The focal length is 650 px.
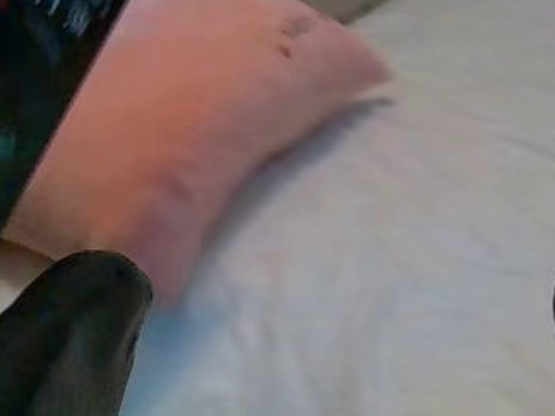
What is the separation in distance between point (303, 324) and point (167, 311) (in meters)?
0.087

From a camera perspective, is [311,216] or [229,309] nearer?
[229,309]

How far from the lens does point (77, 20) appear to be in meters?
0.250

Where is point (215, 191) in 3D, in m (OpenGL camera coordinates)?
(-0.041, 0.010, -0.433)

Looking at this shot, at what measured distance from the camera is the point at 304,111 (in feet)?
1.750

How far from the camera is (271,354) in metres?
0.367

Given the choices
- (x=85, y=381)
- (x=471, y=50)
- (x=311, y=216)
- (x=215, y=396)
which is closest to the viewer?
(x=85, y=381)

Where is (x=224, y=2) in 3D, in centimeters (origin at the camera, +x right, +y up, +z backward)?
(-4.3, 16.5, -53.4)

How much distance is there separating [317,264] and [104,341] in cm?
34.6

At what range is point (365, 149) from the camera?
0.573 meters

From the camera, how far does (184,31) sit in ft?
1.557

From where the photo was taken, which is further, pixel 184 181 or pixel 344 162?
pixel 344 162

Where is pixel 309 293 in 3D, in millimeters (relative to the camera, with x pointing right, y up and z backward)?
(20, -53, -404)

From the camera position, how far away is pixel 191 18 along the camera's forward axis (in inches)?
19.46

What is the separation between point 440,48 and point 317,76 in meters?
0.333

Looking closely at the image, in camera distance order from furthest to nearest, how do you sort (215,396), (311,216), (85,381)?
(311,216) → (215,396) → (85,381)

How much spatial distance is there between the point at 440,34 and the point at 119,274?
2.760 feet

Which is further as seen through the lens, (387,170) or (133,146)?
(387,170)

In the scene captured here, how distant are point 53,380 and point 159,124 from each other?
0.346 m

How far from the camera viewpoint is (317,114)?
0.560 metres

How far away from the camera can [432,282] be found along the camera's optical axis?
0.399 meters

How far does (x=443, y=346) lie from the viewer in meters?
0.351

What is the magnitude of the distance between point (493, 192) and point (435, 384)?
203mm
